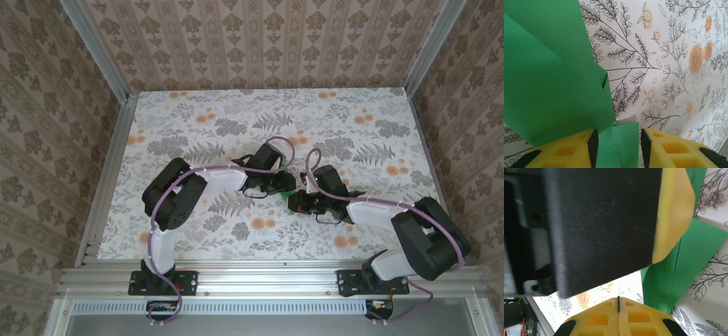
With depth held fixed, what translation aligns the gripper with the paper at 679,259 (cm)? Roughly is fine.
right 4cm and up 3cm

